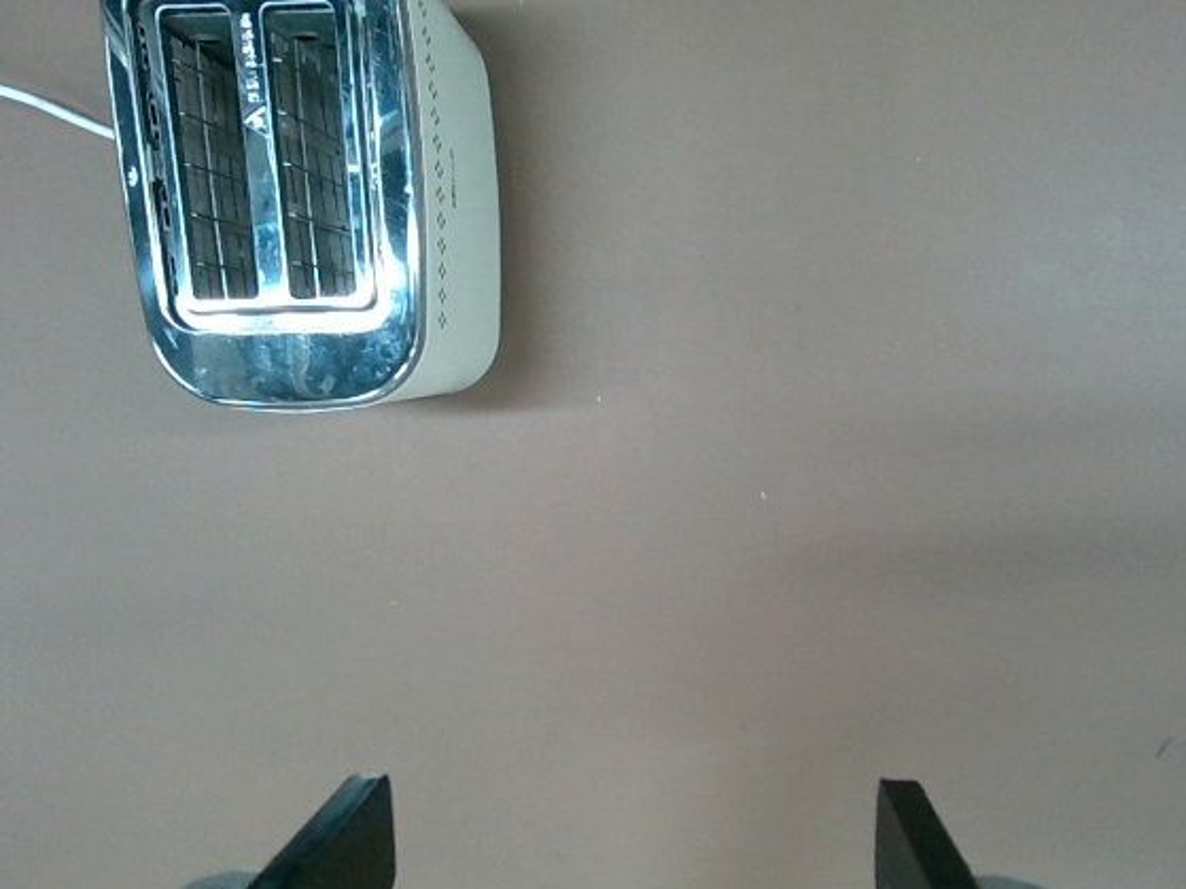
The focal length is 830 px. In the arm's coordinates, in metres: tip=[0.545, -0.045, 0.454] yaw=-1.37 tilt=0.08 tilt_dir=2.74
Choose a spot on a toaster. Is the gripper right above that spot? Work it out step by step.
Toaster: at (308, 138)
Where the gripper would land: (699, 508)
Offset right in the image ≈ -0.200 m
Offset up in the image ≈ 0.225 m
Image right, in the arm's axes = (cos(yaw), sin(yaw)) = (cos(-1.37), sin(-1.37)) = (0.199, -0.980)
Image up, in the arm's axes = (-sin(yaw), cos(yaw)) = (0.980, 0.199)
Move = offset right * image right + offset up * image up = -0.200 * (0.199, -0.980) + 0.225 * (0.980, 0.199) = (0.181, 0.241) m
Goal = tip + move = (0.545, -0.045) + (0.181, 0.241) = (0.726, 0.196) m
Distance to move = sqrt(0.181^2 + 0.241^2) = 0.301 m
Lined up (within 0.02 m)? 0.301 >= 0.02, so no
